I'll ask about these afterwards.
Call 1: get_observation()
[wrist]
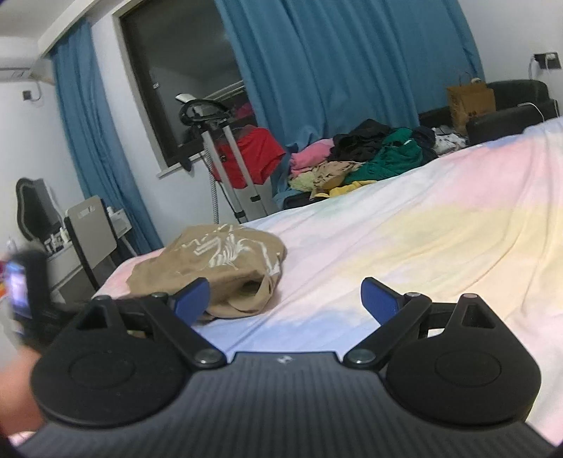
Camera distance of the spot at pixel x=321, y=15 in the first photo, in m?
1.211 metres
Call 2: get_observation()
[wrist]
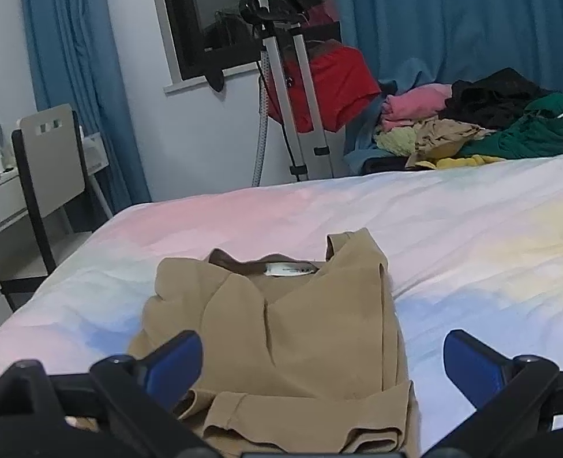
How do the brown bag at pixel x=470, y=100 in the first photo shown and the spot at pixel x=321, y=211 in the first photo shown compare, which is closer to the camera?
The spot at pixel x=321, y=211 in the first photo shown
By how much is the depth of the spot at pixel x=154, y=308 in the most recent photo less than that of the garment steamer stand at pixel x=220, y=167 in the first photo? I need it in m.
0.654 metres
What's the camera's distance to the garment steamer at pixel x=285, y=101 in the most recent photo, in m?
1.178 metres
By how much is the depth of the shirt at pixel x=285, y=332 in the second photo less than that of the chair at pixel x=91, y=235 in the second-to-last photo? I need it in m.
0.771 metres
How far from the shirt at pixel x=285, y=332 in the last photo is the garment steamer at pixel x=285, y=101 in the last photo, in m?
0.927 metres
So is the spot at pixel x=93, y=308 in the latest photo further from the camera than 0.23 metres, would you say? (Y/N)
Y
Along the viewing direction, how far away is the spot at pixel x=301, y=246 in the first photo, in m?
0.445 metres
